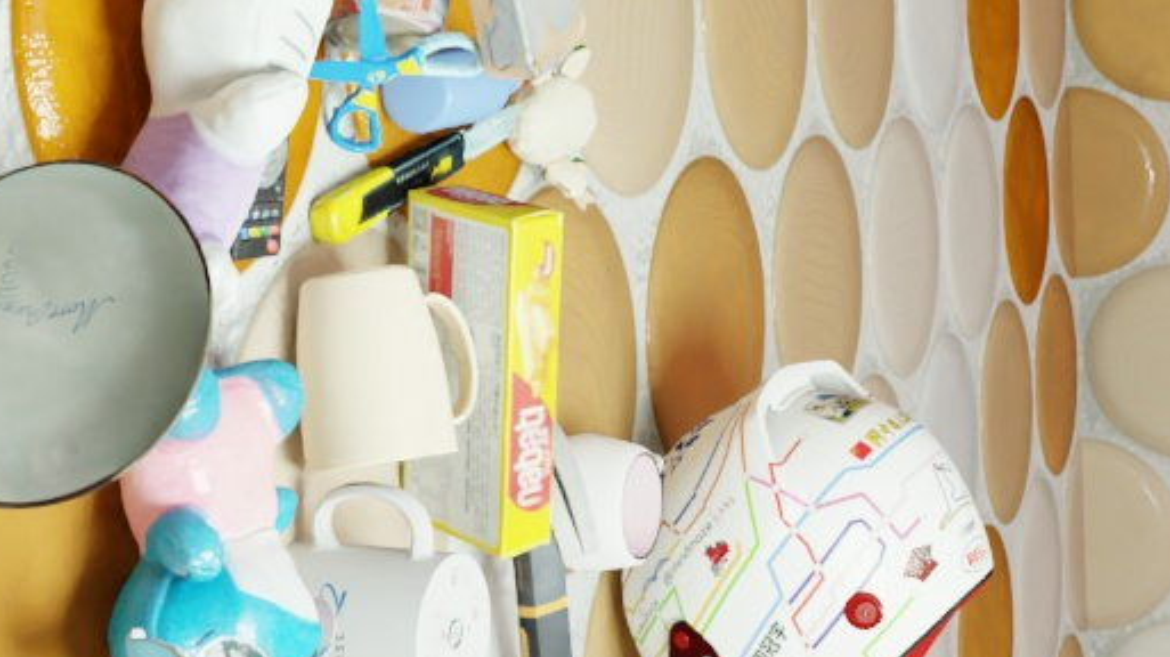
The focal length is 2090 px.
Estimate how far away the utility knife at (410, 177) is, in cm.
125.6
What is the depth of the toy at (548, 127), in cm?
139.0
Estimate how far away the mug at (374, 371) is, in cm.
114.7
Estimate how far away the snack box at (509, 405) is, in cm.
121.1
